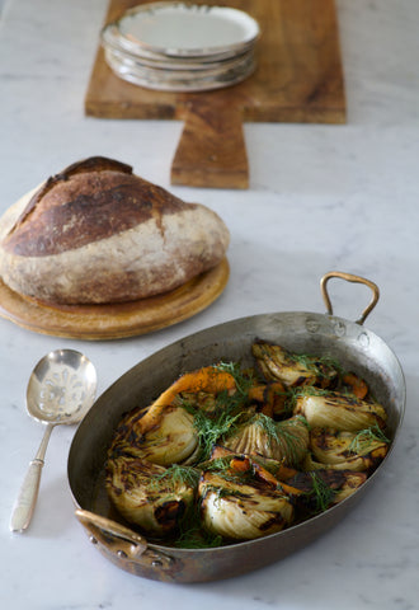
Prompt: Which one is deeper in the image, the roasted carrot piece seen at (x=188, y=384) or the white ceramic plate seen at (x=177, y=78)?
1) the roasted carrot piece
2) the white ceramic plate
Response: 2

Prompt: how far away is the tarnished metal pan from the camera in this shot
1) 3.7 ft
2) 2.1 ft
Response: 1

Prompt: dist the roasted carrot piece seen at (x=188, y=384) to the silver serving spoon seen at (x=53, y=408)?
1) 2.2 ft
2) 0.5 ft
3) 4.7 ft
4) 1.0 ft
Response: 2

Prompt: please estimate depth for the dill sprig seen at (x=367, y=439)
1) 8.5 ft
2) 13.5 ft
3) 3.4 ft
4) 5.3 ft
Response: 3

